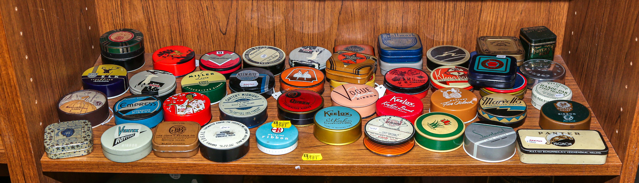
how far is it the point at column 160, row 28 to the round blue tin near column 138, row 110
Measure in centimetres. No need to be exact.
25 centimeters

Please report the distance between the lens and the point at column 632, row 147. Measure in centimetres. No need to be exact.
85 centimeters

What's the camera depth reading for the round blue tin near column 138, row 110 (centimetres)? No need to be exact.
93 centimeters

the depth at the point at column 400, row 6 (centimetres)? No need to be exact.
111 centimeters

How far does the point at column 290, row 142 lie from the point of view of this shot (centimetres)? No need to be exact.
88 centimeters

